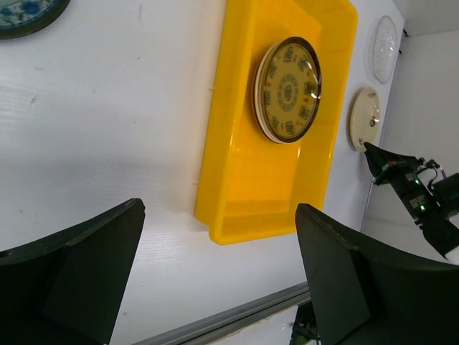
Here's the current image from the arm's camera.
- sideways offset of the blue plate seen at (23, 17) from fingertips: Left 15.5cm.
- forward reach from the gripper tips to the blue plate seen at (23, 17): 14.7cm.
